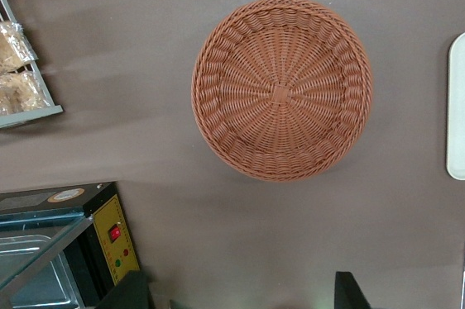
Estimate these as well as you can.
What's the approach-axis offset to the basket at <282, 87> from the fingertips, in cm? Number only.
42.0
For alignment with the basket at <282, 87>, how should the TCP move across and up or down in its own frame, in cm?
right 4.1 / up 13.5
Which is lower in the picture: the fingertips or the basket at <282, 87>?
the fingertips
